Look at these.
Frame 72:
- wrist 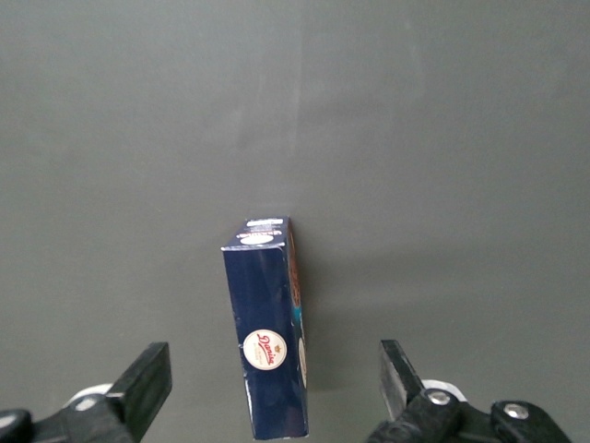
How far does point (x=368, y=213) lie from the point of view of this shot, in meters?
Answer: 0.366
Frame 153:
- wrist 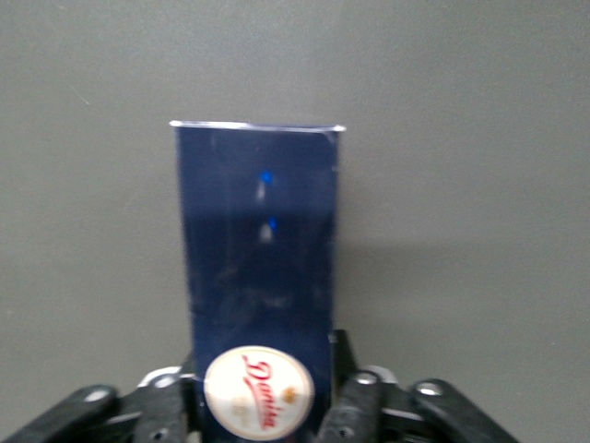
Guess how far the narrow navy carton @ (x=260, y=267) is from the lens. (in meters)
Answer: 0.100
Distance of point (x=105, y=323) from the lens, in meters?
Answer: 0.237
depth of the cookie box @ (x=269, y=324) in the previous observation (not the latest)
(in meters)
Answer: 0.260
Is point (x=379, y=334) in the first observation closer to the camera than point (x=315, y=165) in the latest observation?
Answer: no
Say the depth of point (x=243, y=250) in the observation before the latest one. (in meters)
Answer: 0.249
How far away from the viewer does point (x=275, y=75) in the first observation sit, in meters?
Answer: 0.340
